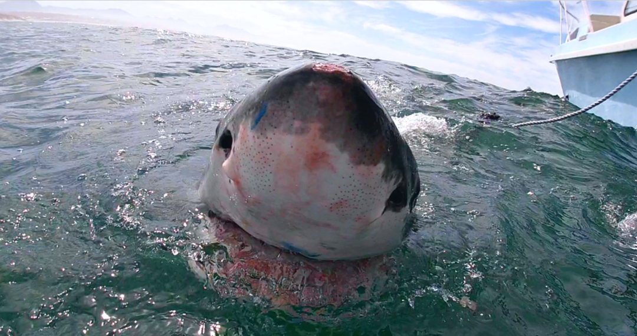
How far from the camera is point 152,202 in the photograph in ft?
10.1

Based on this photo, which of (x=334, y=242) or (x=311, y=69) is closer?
(x=311, y=69)

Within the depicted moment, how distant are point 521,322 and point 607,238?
1737mm

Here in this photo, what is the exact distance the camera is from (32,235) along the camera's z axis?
2.62 metres

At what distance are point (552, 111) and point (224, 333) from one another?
29.5 ft

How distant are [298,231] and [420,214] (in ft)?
5.87

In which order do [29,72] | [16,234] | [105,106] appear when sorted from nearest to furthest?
[16,234], [105,106], [29,72]

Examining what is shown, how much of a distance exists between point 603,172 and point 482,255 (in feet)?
11.1

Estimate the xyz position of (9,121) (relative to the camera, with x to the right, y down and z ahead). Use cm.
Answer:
(-378, -57, 522)

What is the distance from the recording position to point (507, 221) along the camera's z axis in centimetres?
355

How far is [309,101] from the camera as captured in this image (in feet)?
4.65

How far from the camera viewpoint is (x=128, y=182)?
3.44m

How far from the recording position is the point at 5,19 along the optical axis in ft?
90.0

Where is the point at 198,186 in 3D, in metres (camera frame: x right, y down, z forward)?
(-0.73, 0.12, 2.62)

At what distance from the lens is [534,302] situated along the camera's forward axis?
252 cm

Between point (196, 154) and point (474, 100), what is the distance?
286 inches

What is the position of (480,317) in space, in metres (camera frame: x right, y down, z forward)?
(0.87, 0.81, 2.30)

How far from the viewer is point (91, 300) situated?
2084 millimetres

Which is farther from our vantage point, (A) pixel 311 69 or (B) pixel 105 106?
(B) pixel 105 106

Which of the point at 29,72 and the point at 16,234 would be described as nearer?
the point at 16,234

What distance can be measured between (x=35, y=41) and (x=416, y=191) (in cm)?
1736

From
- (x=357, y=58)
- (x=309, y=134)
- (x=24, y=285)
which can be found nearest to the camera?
(x=309, y=134)

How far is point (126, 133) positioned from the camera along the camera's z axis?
4938mm
